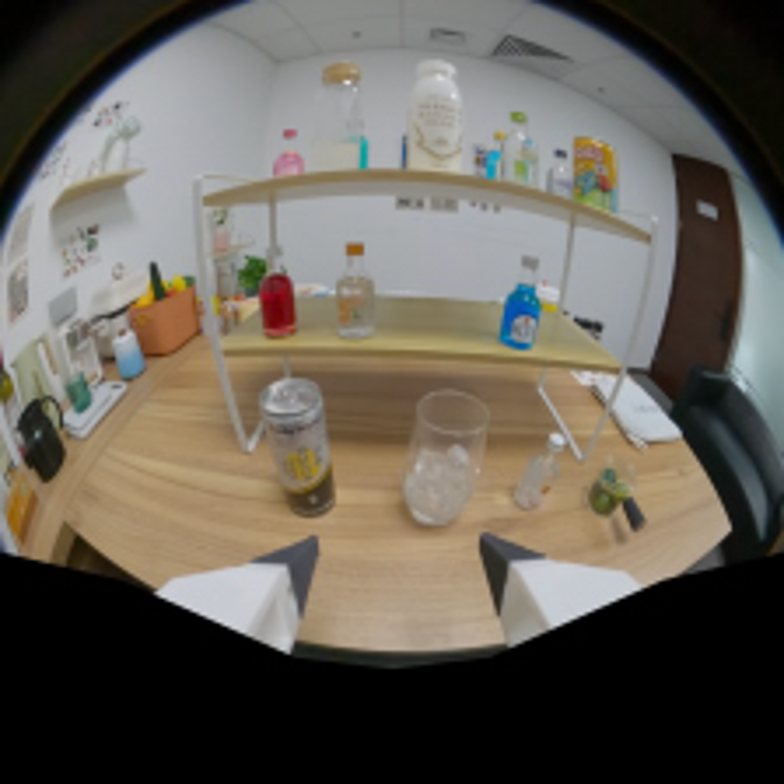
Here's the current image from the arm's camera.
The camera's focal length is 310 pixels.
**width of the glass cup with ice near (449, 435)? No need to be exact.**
About 0.06 metres.

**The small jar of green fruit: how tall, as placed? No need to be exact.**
About 0.05 metres.

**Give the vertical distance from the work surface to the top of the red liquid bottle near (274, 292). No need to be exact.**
About 0.24 metres.

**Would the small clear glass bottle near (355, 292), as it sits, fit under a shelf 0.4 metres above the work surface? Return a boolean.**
True

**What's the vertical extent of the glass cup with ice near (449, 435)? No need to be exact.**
About 0.13 metres.

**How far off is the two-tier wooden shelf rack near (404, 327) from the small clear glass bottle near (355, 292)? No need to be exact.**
About 0.08 metres.

